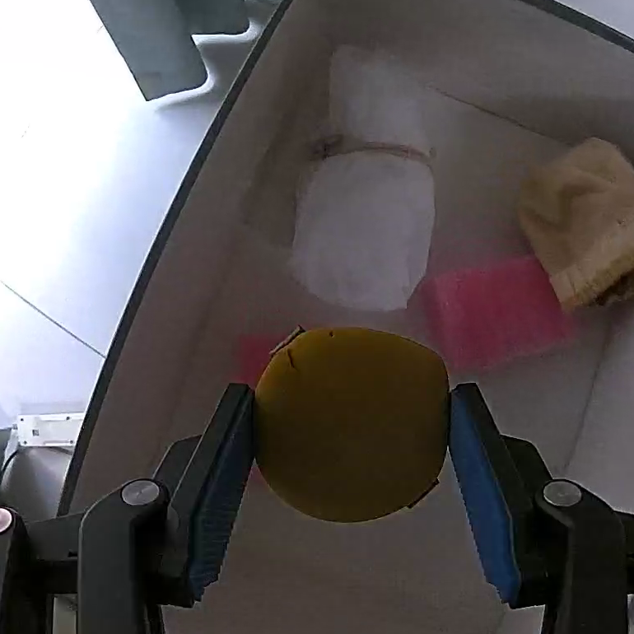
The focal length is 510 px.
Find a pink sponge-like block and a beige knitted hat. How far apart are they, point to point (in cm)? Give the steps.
Pink sponge-like block: pixel (501, 309), depth ≈ 21.9 cm
Beige knitted hat: pixel (595, 218), depth ≈ 20.9 cm
Difference across the image ≈ 5.9 cm
Depth difference = 21.9 − 20.9 = 1.0 cm
Straight-line distance = √(difference across the image² + depth difference²) = √(5.9² + 1.0²) = 6.0 cm
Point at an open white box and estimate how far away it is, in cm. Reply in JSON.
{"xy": [151, 280], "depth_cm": 14.9}
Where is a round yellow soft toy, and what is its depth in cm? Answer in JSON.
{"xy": [352, 424], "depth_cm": 10.7}
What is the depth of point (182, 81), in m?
0.818
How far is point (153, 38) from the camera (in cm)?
68.4
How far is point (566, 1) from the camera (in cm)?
29.3
